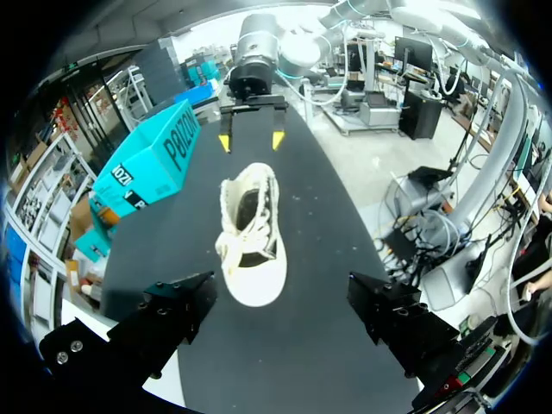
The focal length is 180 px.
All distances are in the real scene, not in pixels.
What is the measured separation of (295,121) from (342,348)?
2.047 ft

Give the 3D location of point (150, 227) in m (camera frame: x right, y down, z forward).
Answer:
(-0.340, 0.038, 0.383)

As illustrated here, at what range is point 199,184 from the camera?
1.444 feet

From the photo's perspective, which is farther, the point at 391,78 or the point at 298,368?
the point at 391,78

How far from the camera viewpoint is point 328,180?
1.237ft

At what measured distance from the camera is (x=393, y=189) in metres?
0.93

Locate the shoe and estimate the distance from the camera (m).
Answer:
(251, 233), 0.233 m

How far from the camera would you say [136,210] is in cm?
43.3

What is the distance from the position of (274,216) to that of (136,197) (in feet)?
1.42

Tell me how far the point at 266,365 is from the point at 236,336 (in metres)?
0.06

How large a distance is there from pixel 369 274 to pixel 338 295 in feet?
0.20

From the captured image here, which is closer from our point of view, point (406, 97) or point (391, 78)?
point (406, 97)

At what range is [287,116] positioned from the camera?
1.962 feet

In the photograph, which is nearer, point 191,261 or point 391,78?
point 191,261

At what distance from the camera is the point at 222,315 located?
245 millimetres

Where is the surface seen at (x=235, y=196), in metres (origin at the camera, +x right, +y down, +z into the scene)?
(-0.077, -0.027, 0.301)

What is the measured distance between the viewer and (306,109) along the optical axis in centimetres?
131.3

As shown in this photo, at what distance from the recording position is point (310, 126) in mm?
1457
